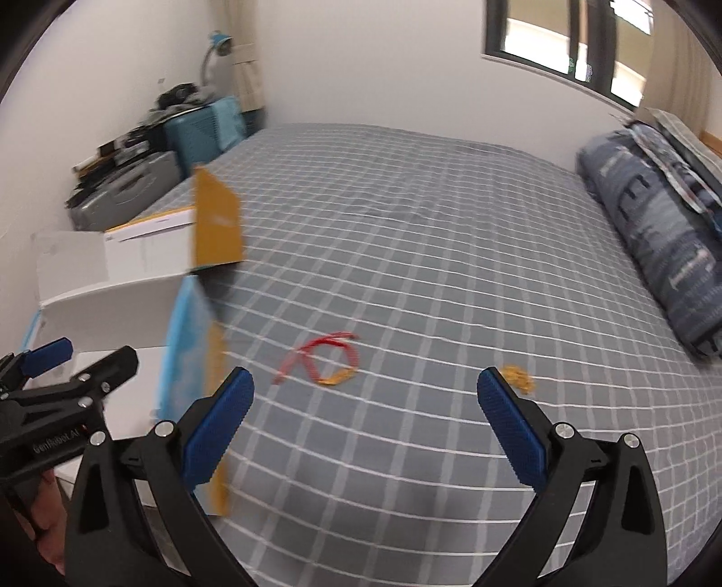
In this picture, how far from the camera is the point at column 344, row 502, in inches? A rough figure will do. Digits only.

8

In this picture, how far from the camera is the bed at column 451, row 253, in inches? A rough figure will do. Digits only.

20

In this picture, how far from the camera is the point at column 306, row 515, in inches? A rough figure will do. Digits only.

8

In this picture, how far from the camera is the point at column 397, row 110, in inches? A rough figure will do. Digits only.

37

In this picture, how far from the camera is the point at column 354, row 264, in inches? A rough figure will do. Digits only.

18

